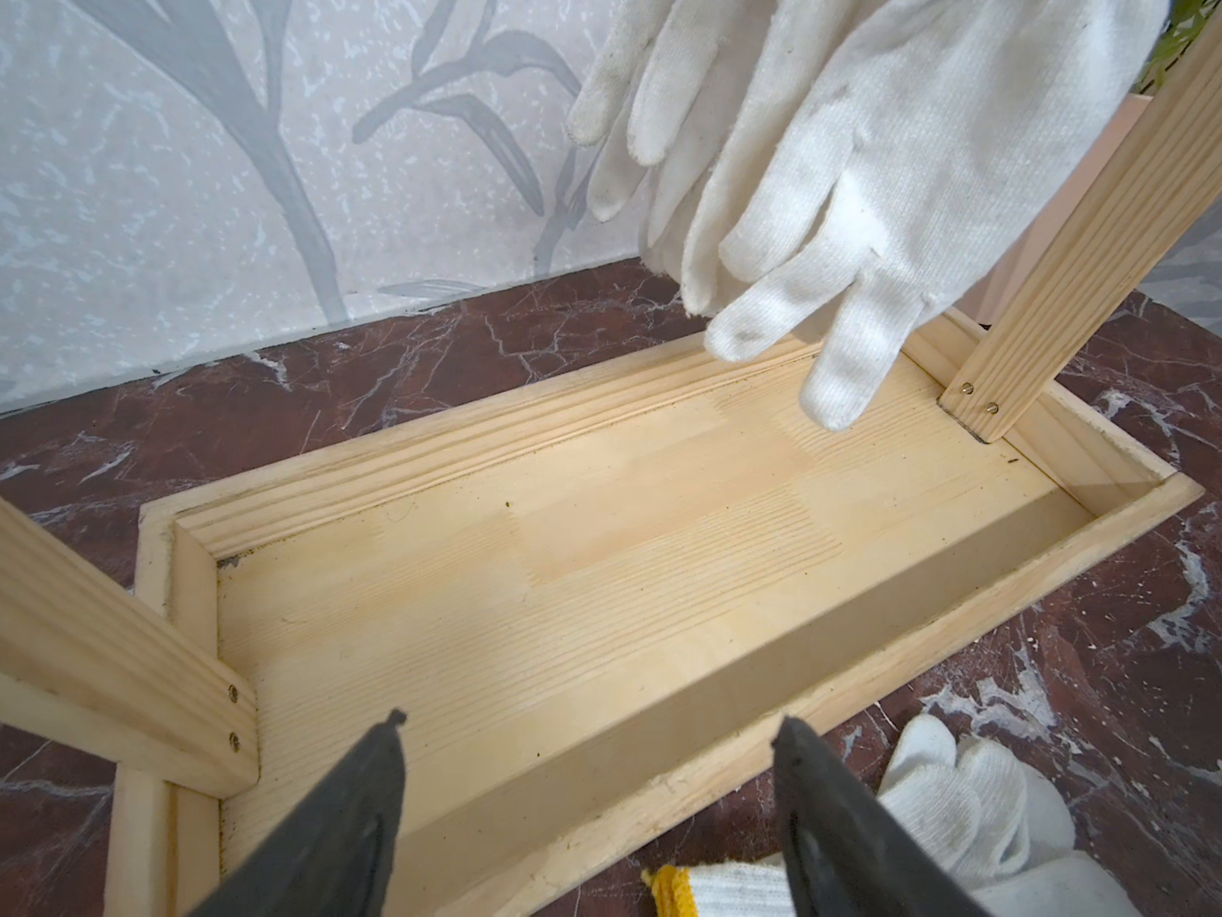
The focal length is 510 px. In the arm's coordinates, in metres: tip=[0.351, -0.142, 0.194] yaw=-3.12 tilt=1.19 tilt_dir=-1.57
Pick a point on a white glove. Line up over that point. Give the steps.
White glove: pixel (958, 106)
Where the gripper would land: (574, 843)
Gap right in the picture ≈ 0.123 m
Gap up in the picture ≈ 0.169 m
Picture right, in the arm's axes = (cos(yaw), sin(yaw)) = (cos(-3.12), sin(-3.12)) = (-1.000, -0.022)
Picture up, in the arm's axes = (-sin(yaw), cos(yaw)) = (0.022, -1.000)
Move = gap right × picture right + gap up × picture up = 0.123 × (-1.000, -0.022) + 0.169 × (0.022, -1.000) = (-0.119, -0.172) m
New position = tip + move = (0.351, -0.142) + (-0.119, -0.172) = (0.232, -0.314) m
Length of the move = √((-0.119)² + (-0.172)²) = 0.209 m
Lined up to begin with (within 0.02 m)? 0.209 ≥ 0.02, so no
